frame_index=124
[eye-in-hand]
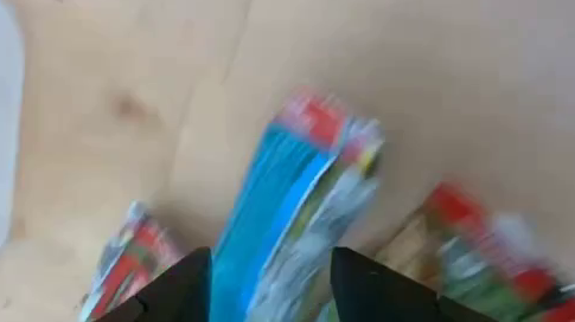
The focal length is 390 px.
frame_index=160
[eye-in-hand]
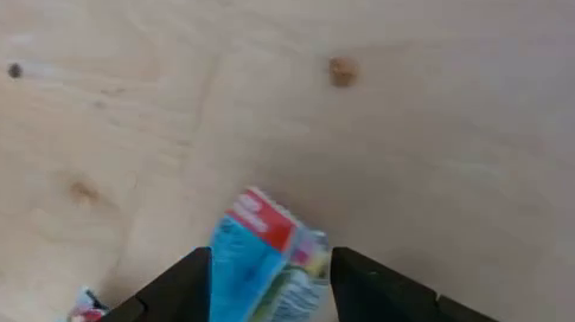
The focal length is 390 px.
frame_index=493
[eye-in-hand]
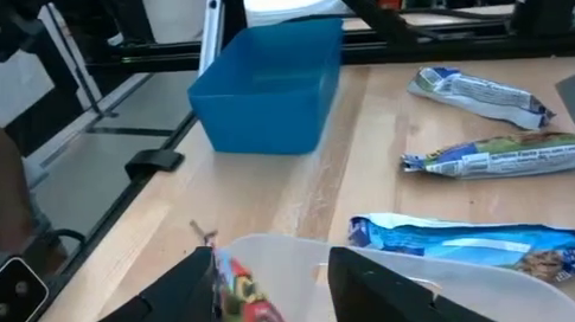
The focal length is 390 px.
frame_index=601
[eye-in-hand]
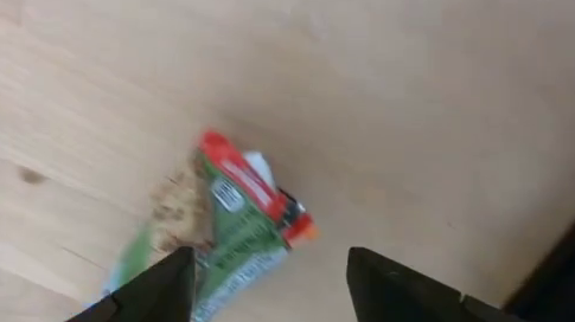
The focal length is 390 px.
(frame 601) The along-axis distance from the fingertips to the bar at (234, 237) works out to 1.9 cm.
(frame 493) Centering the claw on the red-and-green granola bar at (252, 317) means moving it 0.6 cm to the left and 0.6 cm down.
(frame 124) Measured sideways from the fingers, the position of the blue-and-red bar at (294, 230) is 0.7 cm to the right.
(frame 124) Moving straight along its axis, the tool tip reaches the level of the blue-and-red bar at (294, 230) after 1.0 cm.
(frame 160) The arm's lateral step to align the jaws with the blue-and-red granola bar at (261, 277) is 0.3 cm to the left.
